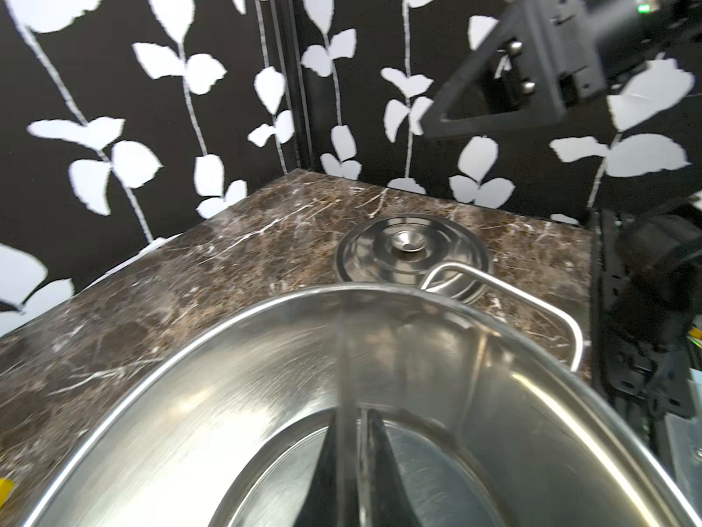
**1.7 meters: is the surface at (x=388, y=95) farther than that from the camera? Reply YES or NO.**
NO

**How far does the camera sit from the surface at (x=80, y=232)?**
0.498 meters

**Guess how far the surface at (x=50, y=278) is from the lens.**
0.478 meters

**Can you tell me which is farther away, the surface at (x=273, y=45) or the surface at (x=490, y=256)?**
the surface at (x=273, y=45)

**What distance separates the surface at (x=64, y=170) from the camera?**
0.463 meters

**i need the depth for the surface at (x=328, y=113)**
0.799 meters

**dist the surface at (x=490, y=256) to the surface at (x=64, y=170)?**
0.690 meters

